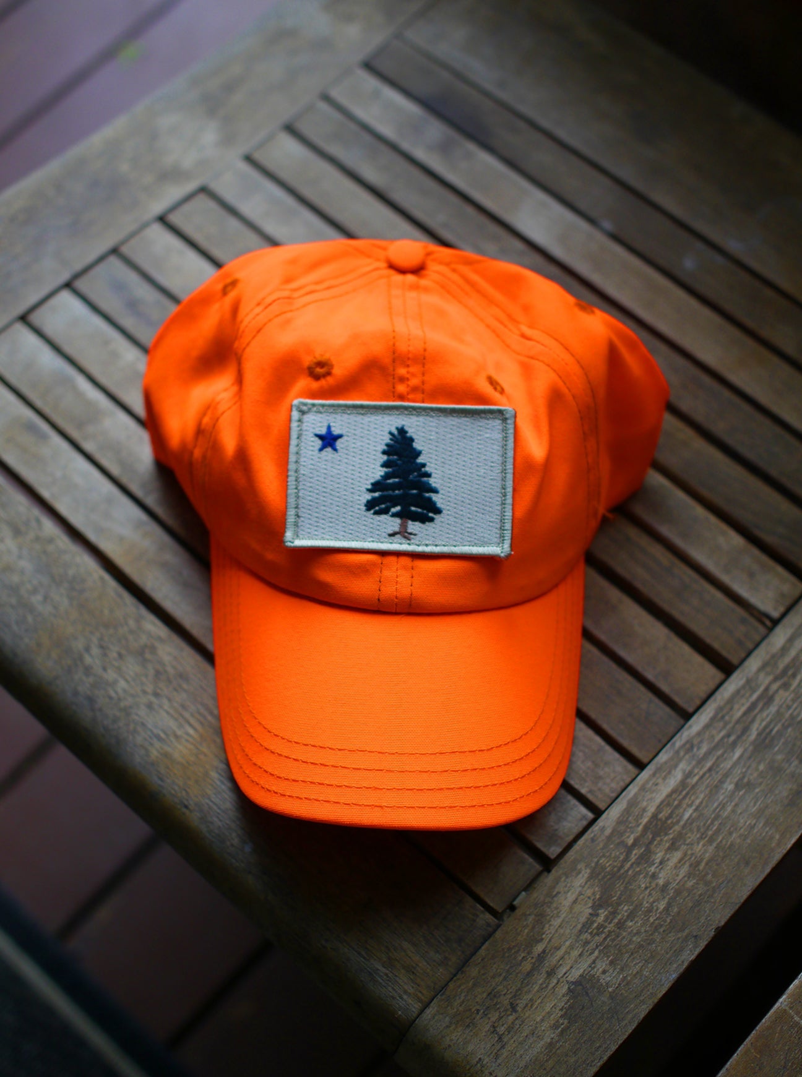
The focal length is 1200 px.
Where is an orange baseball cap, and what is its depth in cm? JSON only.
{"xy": [399, 520], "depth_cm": 48.6}
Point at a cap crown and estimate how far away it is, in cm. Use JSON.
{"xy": [399, 361], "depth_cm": 49.3}
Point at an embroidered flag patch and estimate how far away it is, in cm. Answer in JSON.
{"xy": [401, 477], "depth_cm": 48.7}
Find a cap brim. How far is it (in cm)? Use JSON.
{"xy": [396, 703], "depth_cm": 48.2}
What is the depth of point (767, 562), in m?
0.588
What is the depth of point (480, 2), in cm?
70.7
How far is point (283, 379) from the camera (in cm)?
49.7
